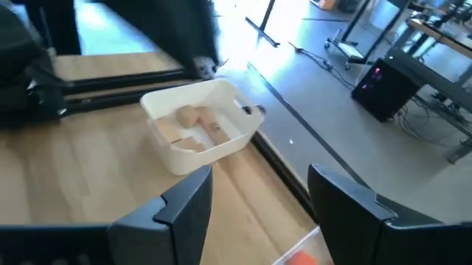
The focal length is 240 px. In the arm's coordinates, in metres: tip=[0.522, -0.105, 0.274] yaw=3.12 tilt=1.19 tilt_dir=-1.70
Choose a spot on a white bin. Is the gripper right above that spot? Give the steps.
White bin: pixel (187, 158)
Spot straight below the gripper: below the picture
Gap right in the picture ≈ -0.036 m
Gap up in the picture ≈ 0.190 m
Picture right, in the arm's axes = (cos(yaw), sin(yaw)) = (cos(3.12), sin(3.12)) = (-1.000, 0.022)
Picture up, in the arm's axes = (-sin(yaw), cos(yaw)) = (-0.022, -1.000)
Move = gap right × picture right + gap up × picture up = -0.036 × (-1.000, 0.022) + 0.190 × (-0.022, -1.000) = (0.032, -0.191) m
New position = tip + move = (0.522, -0.105) + (0.032, -0.191) = (0.554, -0.296) m
Distance to move = √(0.032² + (-0.191)²) = 0.194 m
Lined up (within 0.02 m)? 0.194 ≥ 0.02, so no
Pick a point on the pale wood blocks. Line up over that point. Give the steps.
Pale wood blocks: pixel (194, 118)
Spot straight below the gripper: below the picture
Gap right in the picture ≈ -0.040 m
Gap up in the picture ≈ 0.328 m
Picture right, in the arm's axes = (cos(yaw), sin(yaw)) = (cos(3.12), sin(3.12)) = (-1.000, 0.022)
Picture up, in the arm's axes = (-sin(yaw), cos(yaw)) = (-0.022, -1.000)
Move = gap right × picture right + gap up × picture up = -0.040 × (-1.000, 0.022) + 0.328 × (-0.022, -1.000) = (0.033, -0.329) m
New position = tip + move = (0.522, -0.105) + (0.033, -0.329) = (0.555, -0.434) m
Distance to move = √(0.033² + (-0.329)²) = 0.331 m
Already lined up (within 0.02 m)? 0.331 ≥ 0.02, so no
